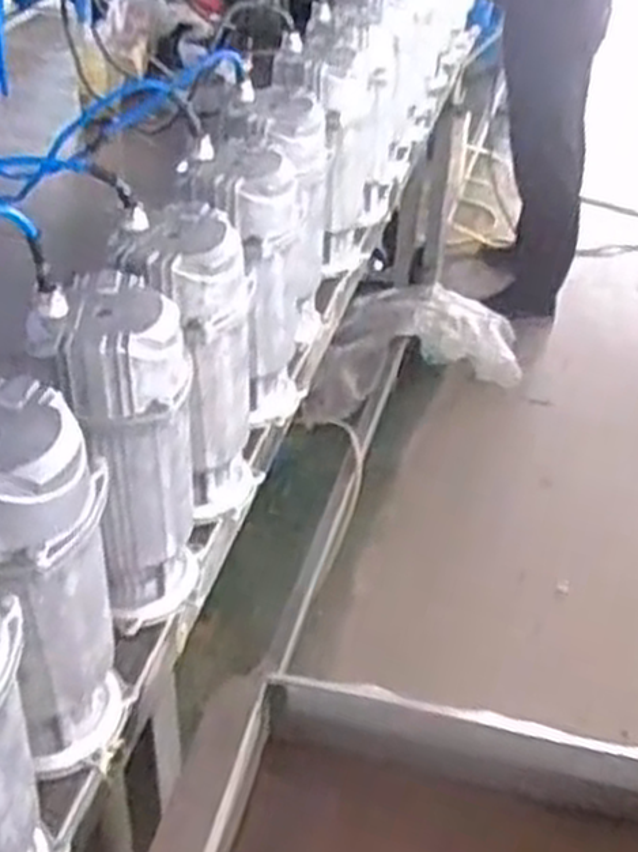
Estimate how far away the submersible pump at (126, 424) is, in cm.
93.4
